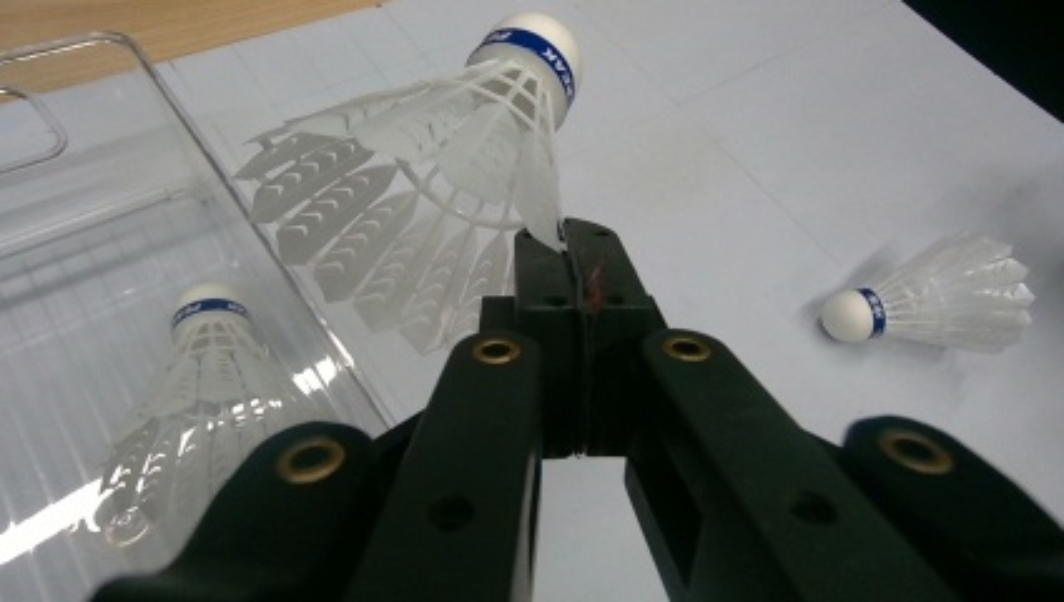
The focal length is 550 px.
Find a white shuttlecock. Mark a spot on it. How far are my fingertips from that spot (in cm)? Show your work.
Where the fingertips would meet: pixel (557, 277), depth ≈ 10.8 cm
White shuttlecock: pixel (952, 302), depth ≈ 25.6 cm
Forward = object depth − fingertip depth = 25.6 − 10.8 = 14.8 cm
Right of the fingertips ≈ 19.4 cm
Down from the fingertips ≈ 0.5 cm
Total distance = √(forward² + right² + down²) = √(14.8² + 19.4² + 0.5²) = 24.4 cm
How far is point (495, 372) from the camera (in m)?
0.074
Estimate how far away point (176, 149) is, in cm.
25.2
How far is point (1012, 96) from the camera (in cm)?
42.0
